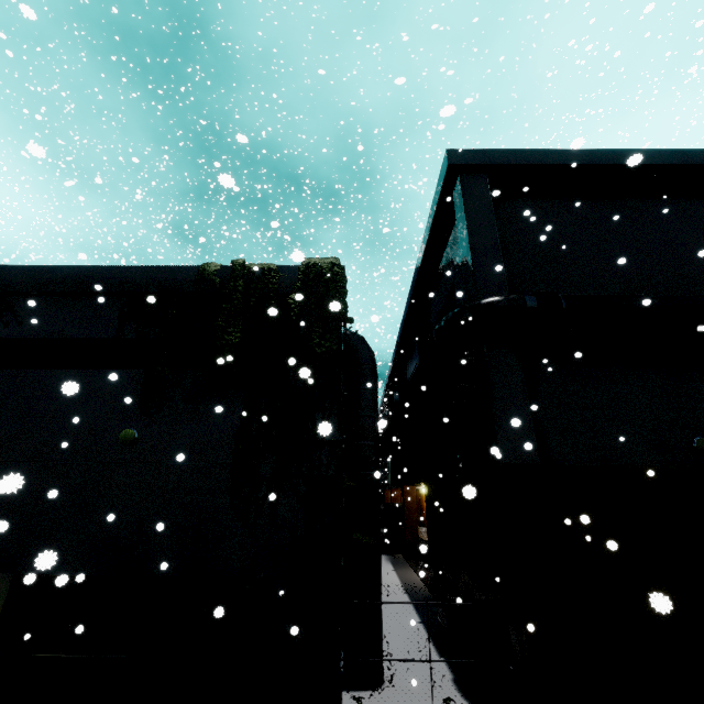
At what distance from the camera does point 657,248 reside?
1191cm

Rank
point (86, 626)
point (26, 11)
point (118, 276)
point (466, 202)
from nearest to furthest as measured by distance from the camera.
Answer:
point (26, 11), point (86, 626), point (118, 276), point (466, 202)

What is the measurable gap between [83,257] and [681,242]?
17.7 metres

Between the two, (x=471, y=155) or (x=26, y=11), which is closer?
(x=26, y=11)

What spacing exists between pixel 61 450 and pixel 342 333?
8135 millimetres

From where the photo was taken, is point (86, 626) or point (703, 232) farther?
point (703, 232)

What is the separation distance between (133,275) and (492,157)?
1268 centimetres

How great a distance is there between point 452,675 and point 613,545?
26.1ft

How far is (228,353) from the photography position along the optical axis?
9.78 metres

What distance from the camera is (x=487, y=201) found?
1211 centimetres

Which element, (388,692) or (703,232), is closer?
(388,692)

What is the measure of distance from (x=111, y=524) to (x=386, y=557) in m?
23.5

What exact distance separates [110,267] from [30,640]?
9699mm

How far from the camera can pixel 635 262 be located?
11703mm

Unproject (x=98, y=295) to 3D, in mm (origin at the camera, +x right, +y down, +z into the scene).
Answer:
(-7952, -1777, 11039)

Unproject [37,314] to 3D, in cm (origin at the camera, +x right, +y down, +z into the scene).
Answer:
(-965, -117, 1081)

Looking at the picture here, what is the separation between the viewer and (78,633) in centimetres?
712

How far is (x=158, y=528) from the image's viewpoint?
298 inches

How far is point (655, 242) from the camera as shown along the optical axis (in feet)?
39.4

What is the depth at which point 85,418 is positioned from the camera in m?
9.57

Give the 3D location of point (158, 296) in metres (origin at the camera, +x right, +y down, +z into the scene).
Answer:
(-5.99, -1.72, 10.92)

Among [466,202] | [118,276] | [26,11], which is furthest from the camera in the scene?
[466,202]

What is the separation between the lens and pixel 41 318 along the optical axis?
10.8 meters
